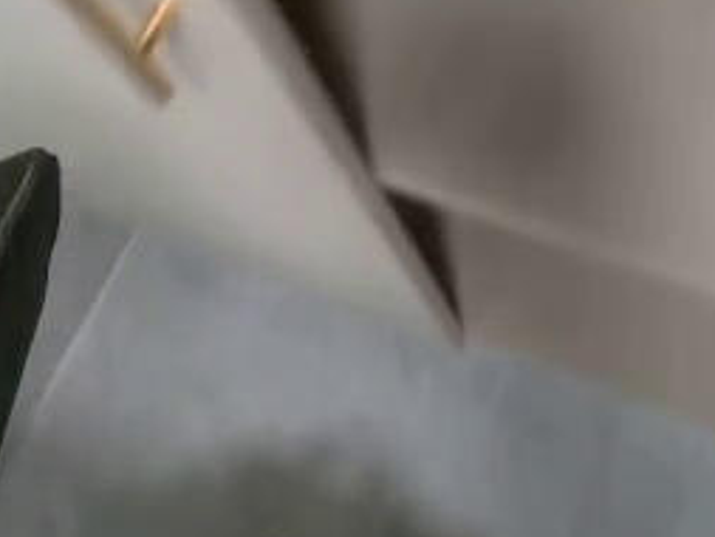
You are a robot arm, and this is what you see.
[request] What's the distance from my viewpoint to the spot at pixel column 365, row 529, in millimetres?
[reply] 852
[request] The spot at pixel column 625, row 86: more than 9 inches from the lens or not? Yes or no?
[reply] yes
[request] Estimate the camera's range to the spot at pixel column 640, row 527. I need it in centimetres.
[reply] 78.2
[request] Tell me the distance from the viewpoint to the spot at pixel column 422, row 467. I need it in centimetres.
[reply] 85.3
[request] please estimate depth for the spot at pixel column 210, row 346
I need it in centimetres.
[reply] 95.8
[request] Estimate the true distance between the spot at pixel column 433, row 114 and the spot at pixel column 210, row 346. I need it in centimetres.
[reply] 51.3
